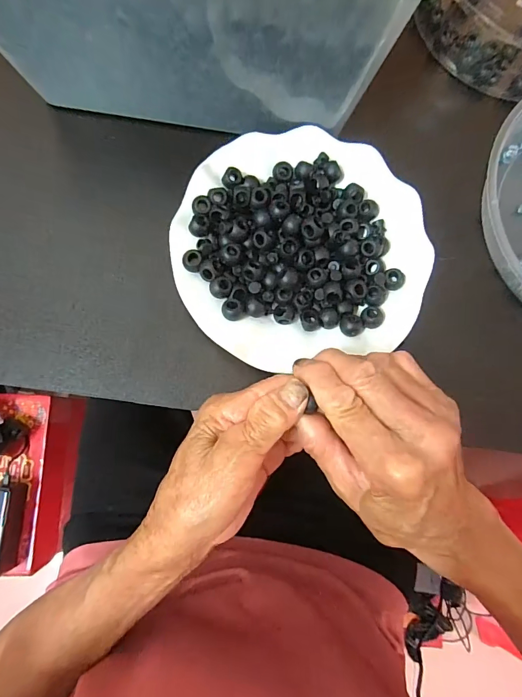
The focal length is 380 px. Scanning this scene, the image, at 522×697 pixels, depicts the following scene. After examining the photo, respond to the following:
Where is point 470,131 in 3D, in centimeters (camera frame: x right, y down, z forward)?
(19.4, -20.1, 35.2)

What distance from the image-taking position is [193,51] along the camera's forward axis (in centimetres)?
23.4

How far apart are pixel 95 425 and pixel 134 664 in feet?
0.971

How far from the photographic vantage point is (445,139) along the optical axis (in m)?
0.364

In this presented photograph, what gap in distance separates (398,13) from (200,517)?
0.283 m

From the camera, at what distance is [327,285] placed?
0.265 meters

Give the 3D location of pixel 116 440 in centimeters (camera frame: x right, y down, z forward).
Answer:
(-18.7, 11.8, 49.1)

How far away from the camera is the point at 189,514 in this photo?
195 mm

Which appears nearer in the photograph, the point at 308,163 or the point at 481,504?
the point at 481,504

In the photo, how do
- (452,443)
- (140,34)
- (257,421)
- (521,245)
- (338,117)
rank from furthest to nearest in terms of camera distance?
(521,245) → (338,117) → (140,34) → (257,421) → (452,443)

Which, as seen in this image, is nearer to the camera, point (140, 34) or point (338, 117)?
point (140, 34)

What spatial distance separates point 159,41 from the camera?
0.230 meters

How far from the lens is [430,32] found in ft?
1.113

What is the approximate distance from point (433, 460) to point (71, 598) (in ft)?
0.777

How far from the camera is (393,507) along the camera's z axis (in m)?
0.189

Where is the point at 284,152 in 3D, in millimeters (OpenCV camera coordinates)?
(18, -150, 290)

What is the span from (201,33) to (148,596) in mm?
337

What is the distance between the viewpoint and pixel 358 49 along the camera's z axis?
0.719ft

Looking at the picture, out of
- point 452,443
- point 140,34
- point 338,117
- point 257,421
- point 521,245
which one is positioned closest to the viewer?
point 452,443

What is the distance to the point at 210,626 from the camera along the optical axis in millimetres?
278

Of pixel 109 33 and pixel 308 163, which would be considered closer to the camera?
pixel 109 33

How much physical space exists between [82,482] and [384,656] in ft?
1.226

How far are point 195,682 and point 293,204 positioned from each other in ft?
1.006
